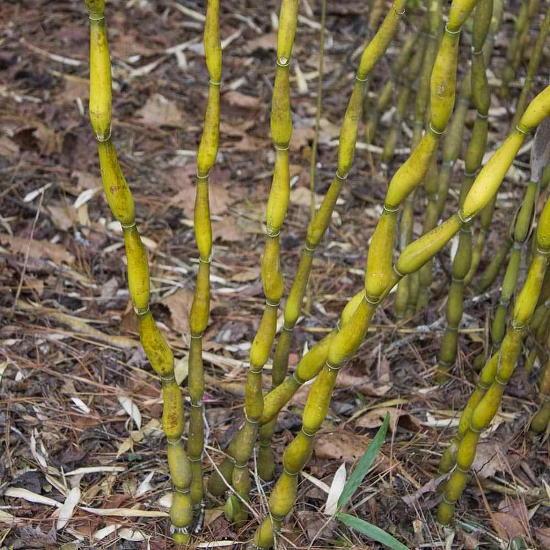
Input: Give the depth of the dry fallen leaf at <341, 446> relative to the camera. In feet, please. Answer in JSON.
Output: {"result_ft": 4.7}
Input: Roughly how long would you say the pale dried leaf at <125, 512> is? In feet, please. Answer in JSON.
Output: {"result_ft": 0.3}
Input: So which is further, the pale dried leaf at <125, 512> or the brown dead leaf at <214, 198>? Answer in JSON.
Output: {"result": "brown dead leaf"}
Input: Give me the longest visible dimension of the green leaf blade at <364, 464>. In feet, please. Answer in JSON.
Output: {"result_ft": 0.4}
Input: distance from camera to the green leaf blade at <364, 464>? In feet, please. Answer in JSON.
Output: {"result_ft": 4.1}
Input: Find the real distance, not the image one, between the dry fallen leaf at <341, 446> and the green leaf blade at <364, 464>. In feet, please. Answer in JSON.
Output: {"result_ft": 0.6}
